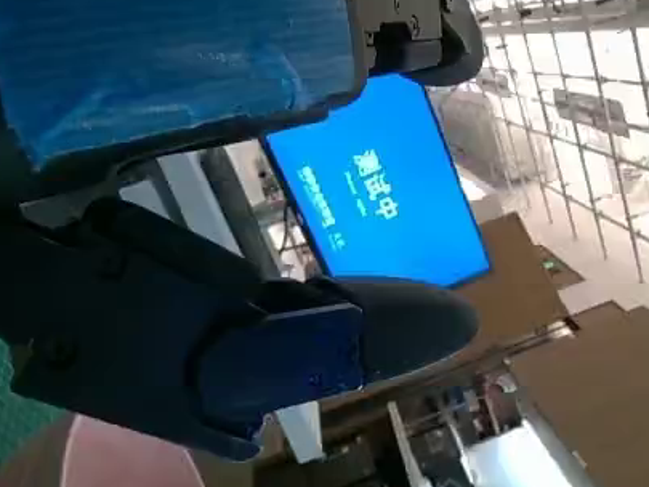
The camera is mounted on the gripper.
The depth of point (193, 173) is 1.08 m.
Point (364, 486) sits 2.96 m from the camera.
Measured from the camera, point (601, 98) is 4.30 m away.
